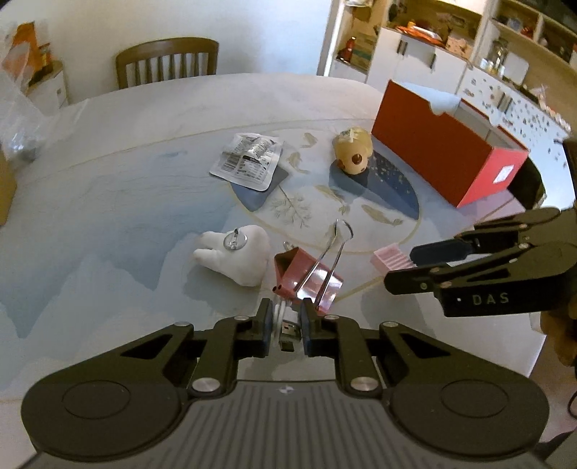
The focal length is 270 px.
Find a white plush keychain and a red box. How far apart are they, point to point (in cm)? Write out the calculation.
White plush keychain: at (239, 254), depth: about 20.0 cm
Red box: at (467, 158), depth: about 29.5 cm
Difference in the image plane: about 30.7 cm
Depth difference = 29.5 - 20.0 = 9.5 cm
Total distance = sqrt(difference in the image plane^2 + depth difference^2) = sqrt(30.7^2 + 9.5^2) = 32.1 cm
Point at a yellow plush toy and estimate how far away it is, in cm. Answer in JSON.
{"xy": [353, 144], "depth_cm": 31.1}
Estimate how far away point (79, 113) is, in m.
0.379
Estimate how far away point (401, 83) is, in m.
0.380
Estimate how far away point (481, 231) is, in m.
0.182
